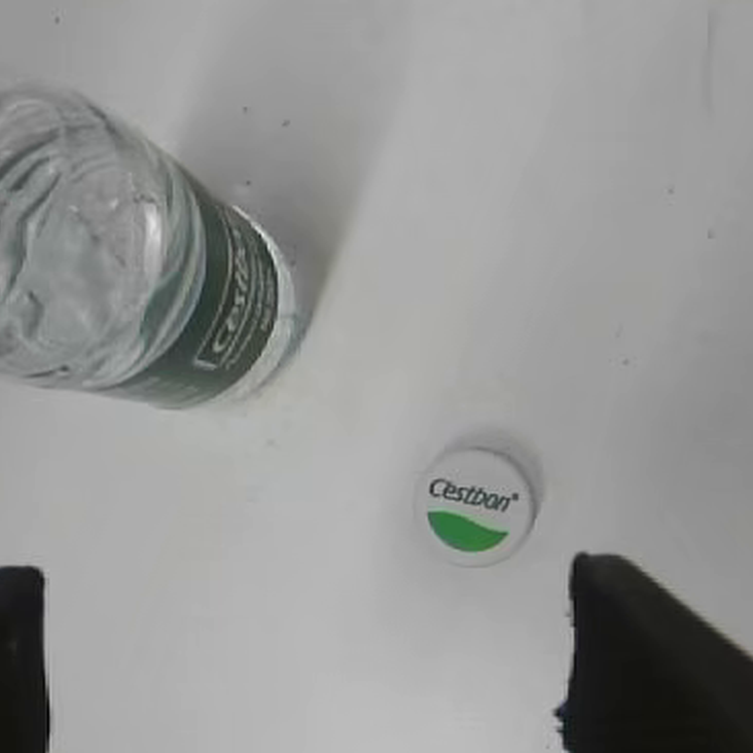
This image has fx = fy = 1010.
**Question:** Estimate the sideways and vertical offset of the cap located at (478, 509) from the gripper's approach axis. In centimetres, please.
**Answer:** Right 4.7 cm, down 5.6 cm

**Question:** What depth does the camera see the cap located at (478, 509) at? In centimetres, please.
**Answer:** 26.6 cm

